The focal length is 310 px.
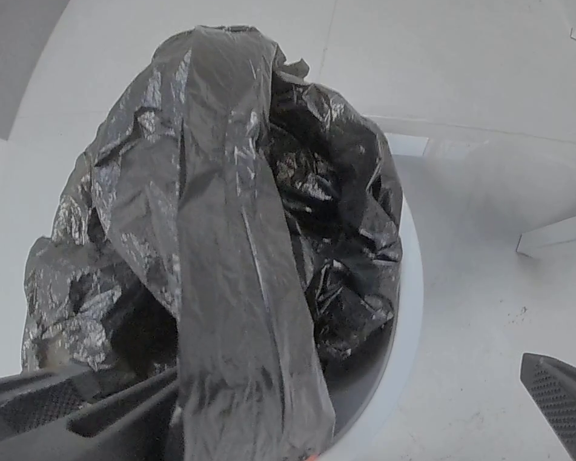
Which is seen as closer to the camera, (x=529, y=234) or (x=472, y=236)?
(x=529, y=234)

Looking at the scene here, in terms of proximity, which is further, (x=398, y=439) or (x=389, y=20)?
(x=389, y=20)

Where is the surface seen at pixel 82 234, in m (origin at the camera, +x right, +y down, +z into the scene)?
(-0.130, 0.004, 0.188)

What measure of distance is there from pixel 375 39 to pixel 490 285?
0.383m

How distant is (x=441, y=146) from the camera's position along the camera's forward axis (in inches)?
14.11

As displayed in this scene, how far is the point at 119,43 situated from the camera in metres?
0.565

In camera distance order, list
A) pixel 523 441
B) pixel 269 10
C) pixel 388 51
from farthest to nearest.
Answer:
1. pixel 269 10
2. pixel 388 51
3. pixel 523 441

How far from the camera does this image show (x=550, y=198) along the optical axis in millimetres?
307

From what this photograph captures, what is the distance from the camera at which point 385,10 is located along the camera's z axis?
40.4cm

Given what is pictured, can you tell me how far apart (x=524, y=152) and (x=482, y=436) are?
376mm

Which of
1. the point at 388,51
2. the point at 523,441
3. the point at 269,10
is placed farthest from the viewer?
the point at 269,10

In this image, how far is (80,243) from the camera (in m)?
0.185

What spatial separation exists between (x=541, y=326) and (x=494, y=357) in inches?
2.85

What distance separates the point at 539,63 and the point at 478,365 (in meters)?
0.440

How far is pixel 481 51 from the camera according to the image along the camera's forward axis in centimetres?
35.2

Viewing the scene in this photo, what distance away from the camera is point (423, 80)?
37.5 centimetres

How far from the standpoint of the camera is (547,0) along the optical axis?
32.1cm

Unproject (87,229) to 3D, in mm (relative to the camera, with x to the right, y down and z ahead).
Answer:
(-126, 1, 188)

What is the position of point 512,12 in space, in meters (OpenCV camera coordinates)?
(0.338, -0.349, 0.340)

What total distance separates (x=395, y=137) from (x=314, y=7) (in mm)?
270

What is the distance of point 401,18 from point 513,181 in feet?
0.985
